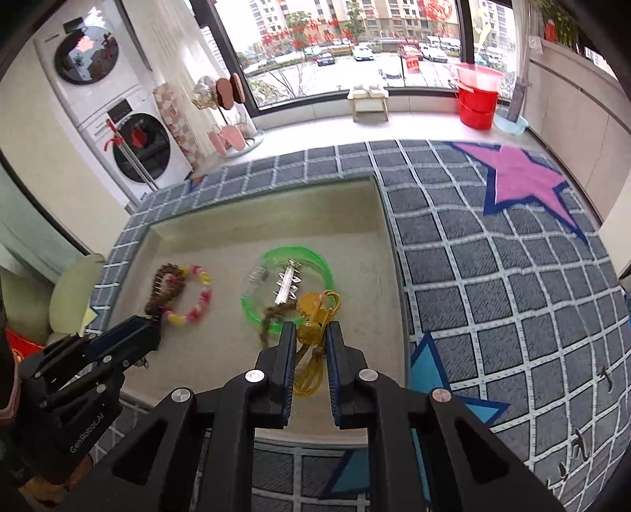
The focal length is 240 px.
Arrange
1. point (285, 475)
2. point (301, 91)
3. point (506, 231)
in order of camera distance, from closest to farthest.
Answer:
point (285, 475), point (506, 231), point (301, 91)

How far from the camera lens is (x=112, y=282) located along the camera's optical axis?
0.289m

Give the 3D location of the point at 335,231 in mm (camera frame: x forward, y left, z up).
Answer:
(223, -25, 35)

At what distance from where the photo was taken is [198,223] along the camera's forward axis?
0.260 m

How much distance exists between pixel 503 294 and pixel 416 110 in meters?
1.872

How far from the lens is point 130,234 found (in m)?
0.346

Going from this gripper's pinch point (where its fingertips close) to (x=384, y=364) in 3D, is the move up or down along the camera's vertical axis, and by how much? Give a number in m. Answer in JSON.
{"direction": "down", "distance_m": 0.028}

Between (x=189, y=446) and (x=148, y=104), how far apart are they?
189.3cm

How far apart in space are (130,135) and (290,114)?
1.201 meters

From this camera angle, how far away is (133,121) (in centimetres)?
102.3

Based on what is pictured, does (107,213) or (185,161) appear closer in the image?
(107,213)

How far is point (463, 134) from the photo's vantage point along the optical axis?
116.4 centimetres

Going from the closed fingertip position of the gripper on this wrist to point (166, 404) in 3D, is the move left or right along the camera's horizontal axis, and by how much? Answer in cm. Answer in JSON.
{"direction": "left", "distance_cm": 4.6}

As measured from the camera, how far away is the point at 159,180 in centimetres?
134.2

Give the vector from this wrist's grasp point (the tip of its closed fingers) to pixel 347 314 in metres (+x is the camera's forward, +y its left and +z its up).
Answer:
(0.048, -0.027, 0.003)

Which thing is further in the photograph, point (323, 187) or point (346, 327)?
point (323, 187)

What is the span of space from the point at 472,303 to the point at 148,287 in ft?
1.108

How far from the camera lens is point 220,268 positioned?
0.767 feet

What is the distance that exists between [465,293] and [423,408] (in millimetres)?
132

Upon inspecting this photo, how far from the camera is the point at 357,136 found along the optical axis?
1.353 meters

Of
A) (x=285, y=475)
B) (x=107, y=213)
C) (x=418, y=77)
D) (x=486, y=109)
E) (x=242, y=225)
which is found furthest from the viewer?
(x=418, y=77)

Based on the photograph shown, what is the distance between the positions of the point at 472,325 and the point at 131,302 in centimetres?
35.0

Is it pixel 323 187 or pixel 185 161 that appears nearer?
pixel 323 187

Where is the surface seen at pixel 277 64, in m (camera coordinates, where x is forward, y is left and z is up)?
(1.332, 0.240, 1.549)

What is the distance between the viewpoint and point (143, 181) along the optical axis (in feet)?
3.930

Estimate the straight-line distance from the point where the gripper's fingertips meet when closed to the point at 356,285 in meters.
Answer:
0.073

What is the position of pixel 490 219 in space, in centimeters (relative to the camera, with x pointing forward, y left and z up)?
(18.7, -18.0, 5.0)
